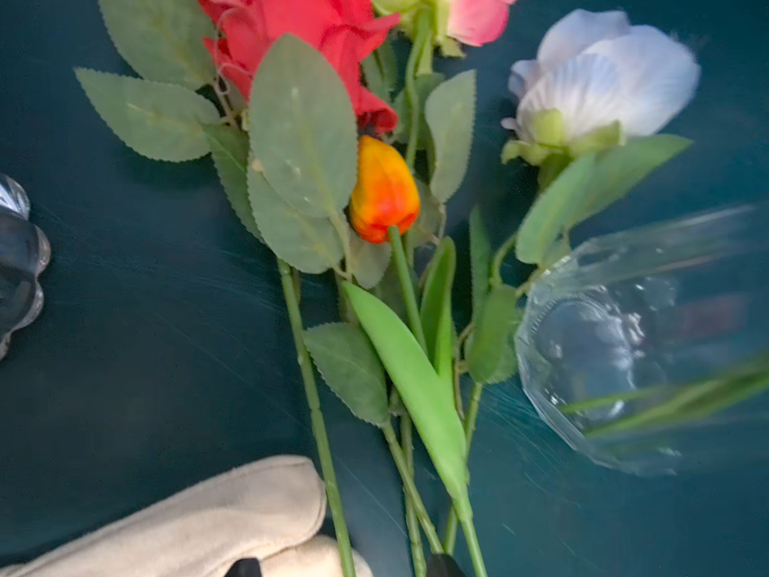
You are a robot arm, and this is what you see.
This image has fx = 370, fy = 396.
**Question:** Tell me if the orange tulip would slide into a 0.04 m opening without touching the sides. Answer yes or no.
**Answer:** Yes

**Question:** Let me know the depth of the orange tulip. Use a full sentence.
**Answer:** Looking through the camera, the orange tulip is about 0.152 m away.

